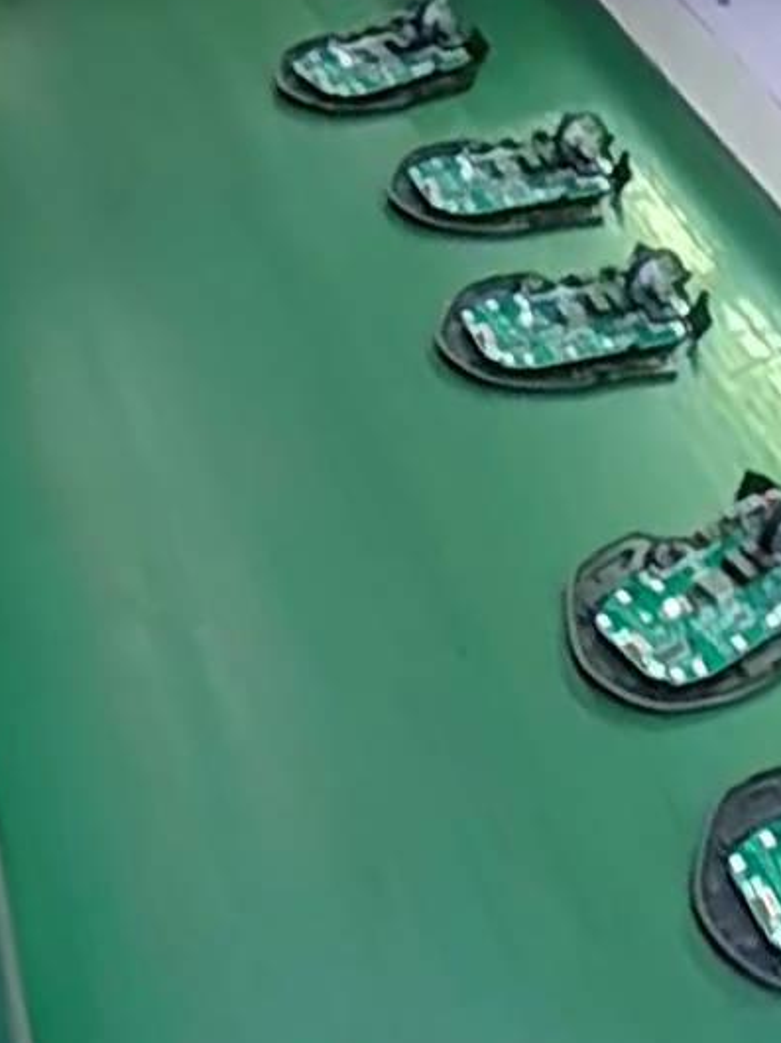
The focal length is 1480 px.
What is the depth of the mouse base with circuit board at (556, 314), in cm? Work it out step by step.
Endpoints: (434, 343), (710, 308)
Physical size ≈ 11.5 cm
Size in pixels = √((710 − 434)² + (343 − 308)²) = 278 px
Depth = focal length × physical size ÷ size in pixels = 1480 × 11.5 ÷ 278 = 61.2 cm
